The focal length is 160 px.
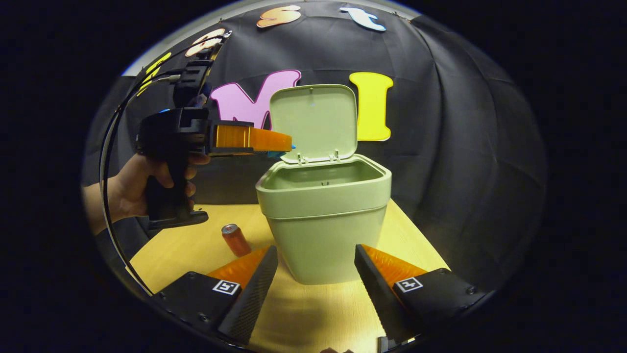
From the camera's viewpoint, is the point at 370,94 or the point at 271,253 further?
the point at 370,94

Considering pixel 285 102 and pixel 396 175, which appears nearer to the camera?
pixel 285 102

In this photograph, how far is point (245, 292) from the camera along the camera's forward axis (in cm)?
6.2

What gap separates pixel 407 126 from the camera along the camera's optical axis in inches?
19.81

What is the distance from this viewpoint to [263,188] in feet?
0.71

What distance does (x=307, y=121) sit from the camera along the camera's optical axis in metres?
0.33

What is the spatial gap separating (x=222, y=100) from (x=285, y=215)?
22.19 inches

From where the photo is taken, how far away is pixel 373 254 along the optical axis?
0.374 feet

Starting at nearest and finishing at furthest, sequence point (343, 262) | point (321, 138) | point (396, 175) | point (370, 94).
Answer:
1. point (343, 262)
2. point (321, 138)
3. point (370, 94)
4. point (396, 175)

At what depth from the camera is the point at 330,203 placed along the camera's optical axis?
0.20 metres

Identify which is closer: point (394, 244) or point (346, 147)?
point (346, 147)

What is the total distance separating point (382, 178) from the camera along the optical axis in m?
0.19

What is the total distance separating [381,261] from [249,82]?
640 millimetres

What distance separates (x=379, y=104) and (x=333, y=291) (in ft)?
2.15

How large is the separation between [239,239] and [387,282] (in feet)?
1.37

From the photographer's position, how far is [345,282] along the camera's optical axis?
0.29 m

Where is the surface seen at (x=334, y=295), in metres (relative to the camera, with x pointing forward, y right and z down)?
(0.263, 0.046, 0.289)

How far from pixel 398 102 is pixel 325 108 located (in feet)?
1.17

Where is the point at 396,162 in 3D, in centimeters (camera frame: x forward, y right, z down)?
(58.8, 34.4, -9.0)

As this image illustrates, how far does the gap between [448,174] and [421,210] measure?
274mm

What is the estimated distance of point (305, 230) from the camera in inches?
8.55

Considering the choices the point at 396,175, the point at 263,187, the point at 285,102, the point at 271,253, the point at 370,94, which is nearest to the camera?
the point at 271,253

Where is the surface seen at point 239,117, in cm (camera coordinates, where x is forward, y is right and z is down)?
(49.4, -27.4, -26.8)
